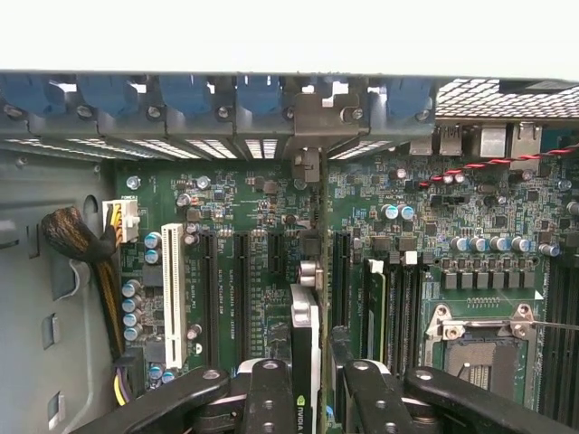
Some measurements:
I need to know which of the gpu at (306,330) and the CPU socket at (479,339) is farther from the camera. CPU socket
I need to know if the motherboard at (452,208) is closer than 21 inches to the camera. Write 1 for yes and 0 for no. 1
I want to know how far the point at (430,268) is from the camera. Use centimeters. 22.8
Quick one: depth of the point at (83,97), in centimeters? 9.3
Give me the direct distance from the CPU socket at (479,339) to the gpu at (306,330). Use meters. 0.148
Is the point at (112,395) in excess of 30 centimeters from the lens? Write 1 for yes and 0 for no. 0
